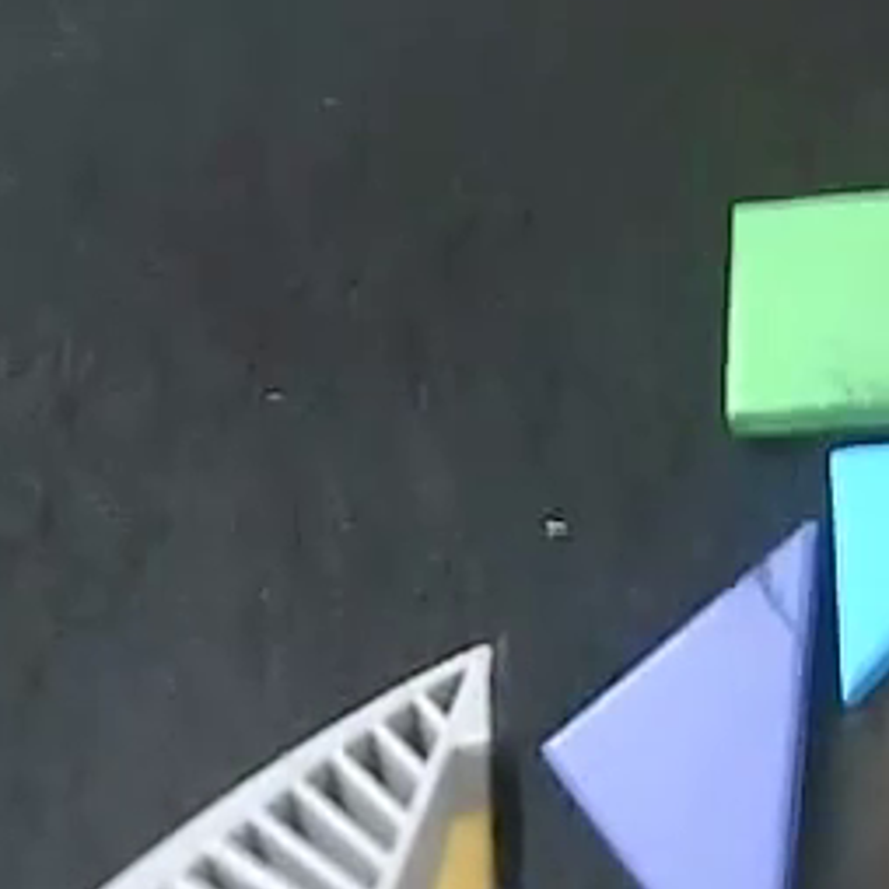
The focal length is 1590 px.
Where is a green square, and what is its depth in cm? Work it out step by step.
Pixel: (852, 334)
Opposite edges: (845, 194), (855, 429)
Size in the image = sqrt((855 - 845)^2 + (429 - 194)^2) = 235 px
True size: about 3.5 cm
Depth = focal length * true size / size in the image = 1590 * 3.5 / 235 = 23.7 cm
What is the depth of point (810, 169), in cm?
24.4
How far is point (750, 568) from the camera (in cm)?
22.0
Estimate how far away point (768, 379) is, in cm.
22.1
